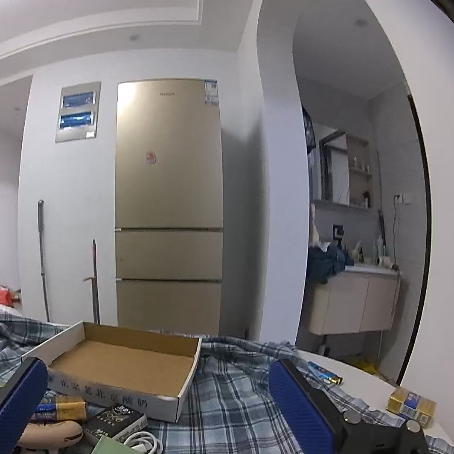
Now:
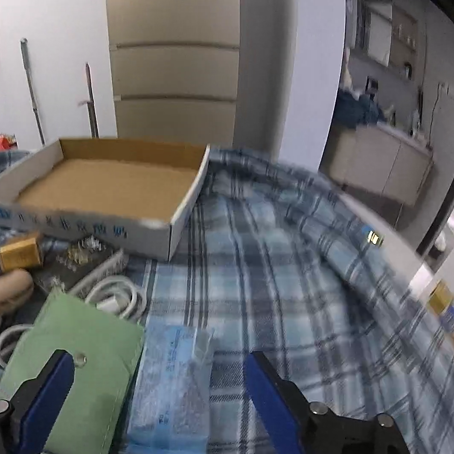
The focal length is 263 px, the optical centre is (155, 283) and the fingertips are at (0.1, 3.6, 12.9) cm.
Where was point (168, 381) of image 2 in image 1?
out of view
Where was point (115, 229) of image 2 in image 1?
[139, 401]
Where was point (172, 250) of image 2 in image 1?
[178, 415]
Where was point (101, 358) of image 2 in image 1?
out of view
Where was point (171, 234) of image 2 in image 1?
[178, 405]
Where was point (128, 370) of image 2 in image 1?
out of view
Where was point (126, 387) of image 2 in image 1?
out of view
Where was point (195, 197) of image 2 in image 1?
[192, 378]
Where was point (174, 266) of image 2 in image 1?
[180, 426]
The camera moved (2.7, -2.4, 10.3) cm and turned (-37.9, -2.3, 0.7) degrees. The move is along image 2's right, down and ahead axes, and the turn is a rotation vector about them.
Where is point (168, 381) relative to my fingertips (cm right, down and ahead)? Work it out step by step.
Same point in image 1: out of view, so can't triangulate
Depth by eye ≈ 12.7 cm
Right of the camera ≈ 0.6 cm
Down from the camera ≈ 4.9 cm
From the fingertips = (right, down, depth) - fingertips = (0.6, 4.9, 12.7) - (0.1, 3.6, 12.9) = (0.5, 1.3, -0.2) cm
Would closing now pinch that exact spot? maybe
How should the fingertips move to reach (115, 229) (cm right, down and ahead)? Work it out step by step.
Same point in image 1: (139, 401)
Lens distortion: small
Without the rotation = (139, 401) rotated by (37.9, 2.3, -0.7) degrees = (151, 219)
Parallax in x = 151 - 115 = 36 px
Pixels from centre = 151 - 155 = -4 px
Depth = (focal length · move right - pixels from centre · move ahead) / parallax = (263 · 2.7 - (-4) · 10.3) / 36 = (710.1 - (-41.2)) / 36 = 751.3 / 36 = 20.9 cm
Right of the camera ≈ -3.3 cm
Down from the camera ≈ -4.4 cm
From the fingertips = (right, down, depth) - fingertips = (-3.3, -4.4, 20.9) - (0.1, 3.6, 12.9) = (-3.4, -8.0, 8.0) cm
Would closing now pinch that exact spot? no
